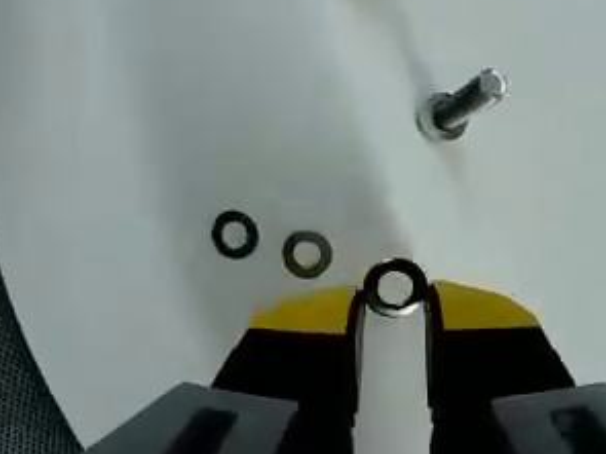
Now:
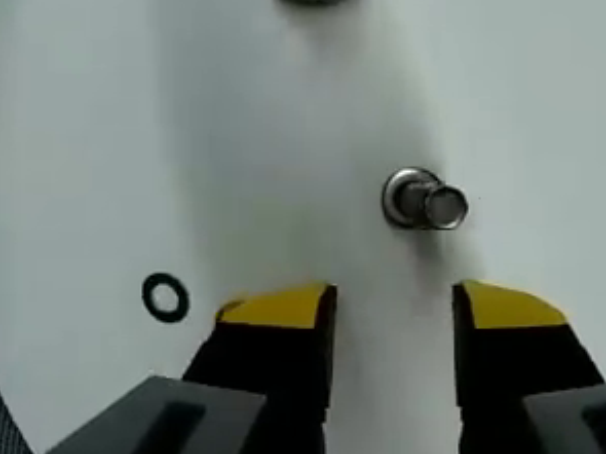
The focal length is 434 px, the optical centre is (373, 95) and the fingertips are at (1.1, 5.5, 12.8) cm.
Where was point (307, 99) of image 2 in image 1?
[356, 54]
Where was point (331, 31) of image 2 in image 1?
[372, 2]
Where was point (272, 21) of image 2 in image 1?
out of view
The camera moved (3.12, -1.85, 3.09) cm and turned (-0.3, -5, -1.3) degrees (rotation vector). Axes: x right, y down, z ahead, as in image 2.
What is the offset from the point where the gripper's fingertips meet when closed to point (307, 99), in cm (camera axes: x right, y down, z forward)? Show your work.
Match in image 1: (356, 54)
Lens distortion: small
With the camera's turn undone = (356, 54) rotated by (0.3, 5, 1.3) degrees = (395, 52)
Disparity in x = 395 − 307 = 88 px
Pixels from centre = 395 − 373 = 22 px
Depth = (focal length × move right − pixels from centre × move ahead) ÷ disparity = (434 × 3.12 − 22 × 3.09) ÷ 88 = (1354.08 − 67.98) ÷ 88 = 1286.1 ÷ 88 = 14.6 cm
Right of the camera = (x − centre x) × depth ÷ focal length = (307 − 373) × 14.6 ÷ 434 = -2.2 cm
Down from the camera = (y − centre y) × depth ÷ focal length = (99 − 95) × 14.6 ÷ 434 = 0.1 cm
Offset = (right, down, depth) − fingertips = (-2.2, 0.1, 14.6) − (1.1, 5.5, 12.8) = (-3.3, -5.4, 1.8) cm
Would the fingertips close on that exact spot? no
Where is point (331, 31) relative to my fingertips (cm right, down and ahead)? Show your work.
Match in image 1: (372, 2)
Lens distortion: small
With the camera's turn undone = (372, 2) rotated by (0.3, 5, 1.3) degrees = (412, 0)
Disparity in x = 412 − 331 = 81 px
Pixels from centre = 412 − 373 = 39 px
Depth = (focal length × move right − pixels from centre × move ahead) ÷ disparity = (434 × 3.12 − 39 × 3.09) ÷ 81 = (1354.08 − 120.51) ÷ 81 = 1233.57 ÷ 81 = 15.2 cm
Right of the camera = (x − centre x) × depth ÷ focal length = (331 − 373) × 15.2 ÷ 434 = -1.5 cm
Down from the camera = (y − centre y) × depth ÷ focal length = (31 − 95) × 15.2 ÷ 434 = -2.2 cm
Offset = (right, down, depth) − fingertips = (-1.5, -2.2, 15.2) − (1.1, 5.5, 12.8) = (-2.6, -7.7, 2.4) cm
Would the fingertips close on that exact spot? no
